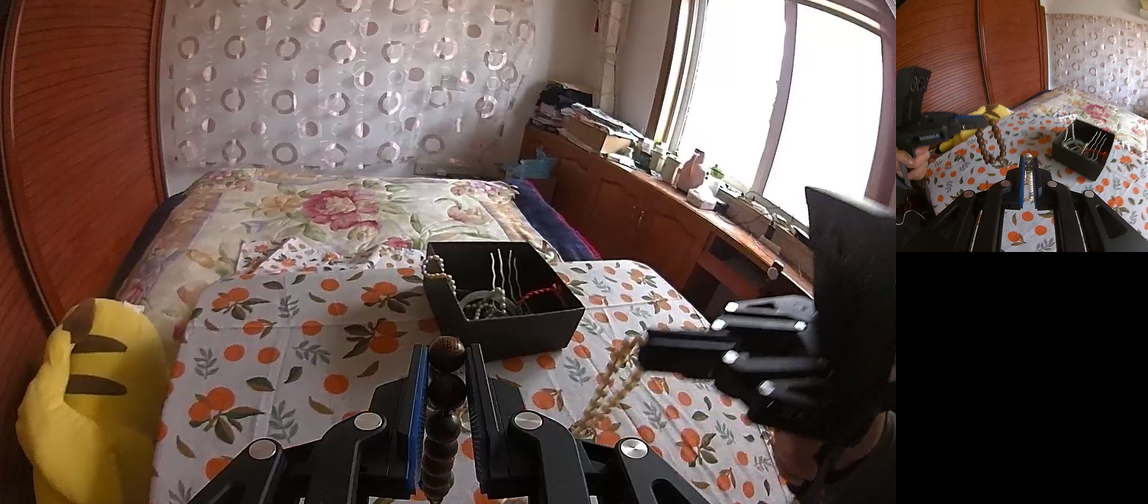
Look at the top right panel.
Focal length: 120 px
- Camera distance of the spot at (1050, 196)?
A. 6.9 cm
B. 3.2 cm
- A. 6.9 cm
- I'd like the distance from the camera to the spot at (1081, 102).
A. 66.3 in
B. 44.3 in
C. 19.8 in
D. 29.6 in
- B. 44.3 in
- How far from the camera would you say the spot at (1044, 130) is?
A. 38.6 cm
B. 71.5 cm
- A. 38.6 cm
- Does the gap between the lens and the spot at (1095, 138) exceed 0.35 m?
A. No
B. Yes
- A. No
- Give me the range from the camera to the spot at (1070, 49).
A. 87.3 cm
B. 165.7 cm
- B. 165.7 cm
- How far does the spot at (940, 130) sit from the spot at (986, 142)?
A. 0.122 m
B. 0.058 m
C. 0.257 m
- C. 0.257 m
